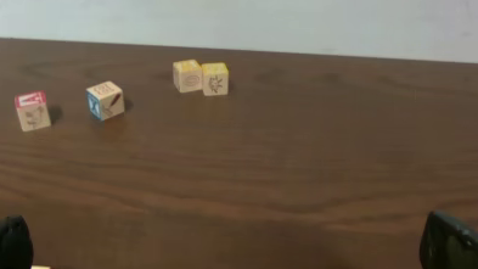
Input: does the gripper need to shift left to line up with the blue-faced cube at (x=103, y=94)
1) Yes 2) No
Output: 1
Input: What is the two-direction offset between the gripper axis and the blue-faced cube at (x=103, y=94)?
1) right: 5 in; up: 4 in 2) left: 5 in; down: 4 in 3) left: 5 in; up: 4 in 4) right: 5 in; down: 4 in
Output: 2
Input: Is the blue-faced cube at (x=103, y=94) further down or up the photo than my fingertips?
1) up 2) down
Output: 1
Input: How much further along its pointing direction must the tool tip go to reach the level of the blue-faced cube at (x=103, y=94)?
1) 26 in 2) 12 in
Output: 2
